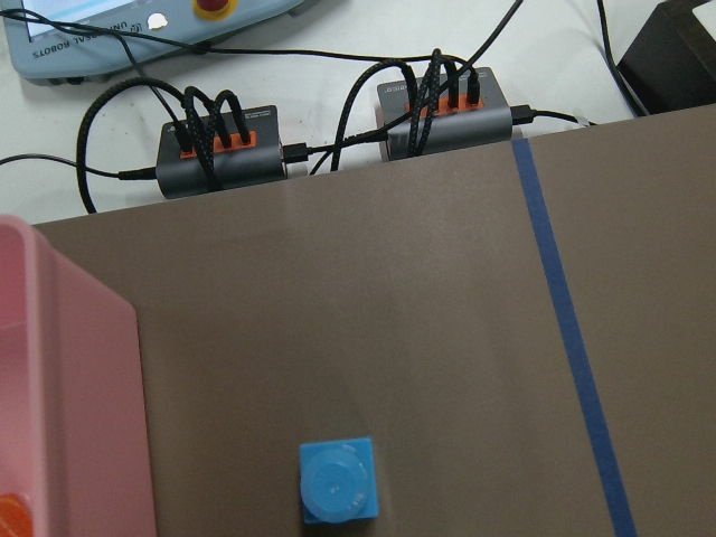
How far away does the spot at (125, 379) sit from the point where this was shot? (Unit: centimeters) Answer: Approx. 24.2 cm
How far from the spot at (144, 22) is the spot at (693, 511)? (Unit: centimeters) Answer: Approx. 49.5 cm
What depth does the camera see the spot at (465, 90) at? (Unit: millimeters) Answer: Approx. 395 mm
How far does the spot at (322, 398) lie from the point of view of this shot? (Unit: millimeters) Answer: Approx. 264 mm
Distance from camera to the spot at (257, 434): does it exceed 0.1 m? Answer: Yes
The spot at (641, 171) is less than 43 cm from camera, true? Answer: Yes
